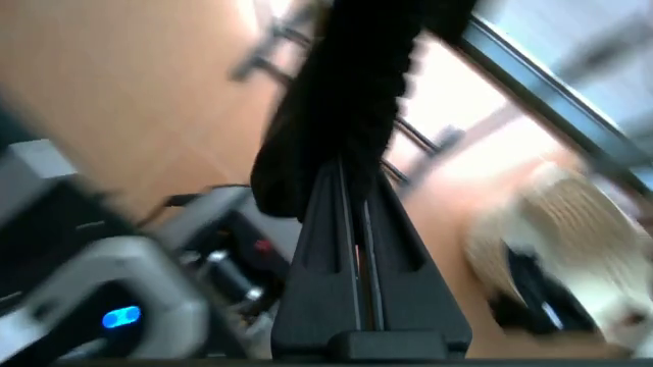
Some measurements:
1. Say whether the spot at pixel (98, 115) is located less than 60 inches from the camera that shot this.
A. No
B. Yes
B
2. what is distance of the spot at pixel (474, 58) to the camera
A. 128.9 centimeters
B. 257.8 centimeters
A
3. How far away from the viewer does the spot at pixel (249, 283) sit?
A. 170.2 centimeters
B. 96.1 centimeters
B
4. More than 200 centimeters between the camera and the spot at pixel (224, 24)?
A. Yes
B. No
B
